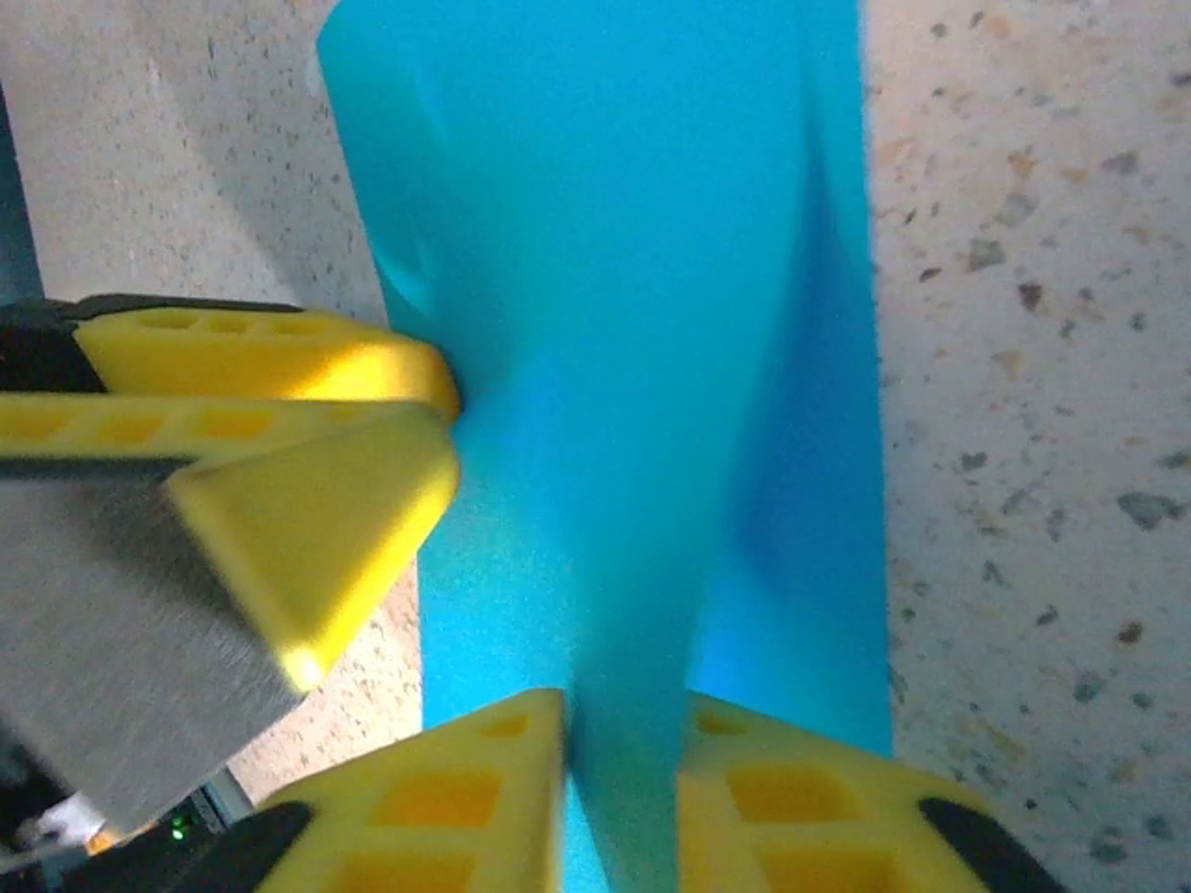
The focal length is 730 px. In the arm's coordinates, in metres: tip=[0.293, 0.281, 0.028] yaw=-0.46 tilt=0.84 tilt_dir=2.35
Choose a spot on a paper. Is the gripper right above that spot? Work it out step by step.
Paper: pixel (633, 279)
Going straight down, the gripper lands at: (687, 680)
Gap right in the image ≈ -0.010 m
Gap up in the image ≈ 0.055 m
Image right, in the arm's axes = (cos(yaw), sin(yaw)) = (cos(-0.46), sin(-0.46)) = (0.896, -0.444)
Image up, in the arm's axes = (-sin(yaw), cos(yaw)) = (0.444, 0.896)
Move = gap right · image right + gap up · image up = -0.010 · (0.896, -0.444) + 0.055 · (0.444, 0.896) = (0.015, 0.054) m
Goal = tip + move = (0.293, 0.281) + (0.015, 0.054) = (0.308, 0.335) m
Length of the move = √(0.015² + 0.054²) = 0.056 m
Lined up (within 0.02 m)? 0.056 ≥ 0.02, so no
